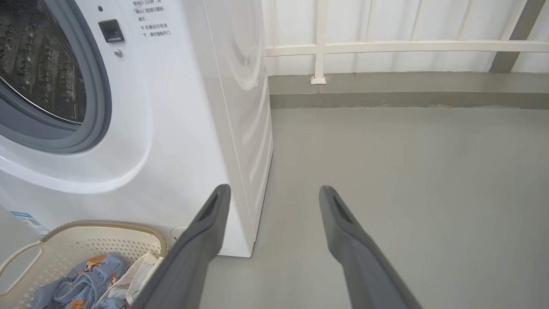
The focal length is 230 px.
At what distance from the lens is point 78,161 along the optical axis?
36.3 centimetres

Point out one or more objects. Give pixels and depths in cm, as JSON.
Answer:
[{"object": "white railing", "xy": [409, 47], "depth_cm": 96.8}]

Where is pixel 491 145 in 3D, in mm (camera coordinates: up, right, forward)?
(29, 710, 745)

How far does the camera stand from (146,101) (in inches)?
10.62

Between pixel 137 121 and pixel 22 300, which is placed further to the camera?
pixel 22 300

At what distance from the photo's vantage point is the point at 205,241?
7.5 centimetres

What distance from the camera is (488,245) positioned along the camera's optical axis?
48.1 centimetres

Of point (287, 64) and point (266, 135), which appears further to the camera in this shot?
point (287, 64)

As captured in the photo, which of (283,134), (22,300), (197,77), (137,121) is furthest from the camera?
(283,134)

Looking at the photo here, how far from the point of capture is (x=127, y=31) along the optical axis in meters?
0.222

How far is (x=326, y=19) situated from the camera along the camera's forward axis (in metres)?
0.912

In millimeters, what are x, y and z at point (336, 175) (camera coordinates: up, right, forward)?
(-61, 185, 689)

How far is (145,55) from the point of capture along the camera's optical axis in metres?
0.222

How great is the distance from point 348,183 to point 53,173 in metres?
0.671

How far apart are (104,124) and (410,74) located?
1.246m

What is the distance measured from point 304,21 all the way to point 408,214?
33.08 inches

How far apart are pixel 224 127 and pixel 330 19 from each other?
0.908 metres

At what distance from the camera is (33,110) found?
0.376 m
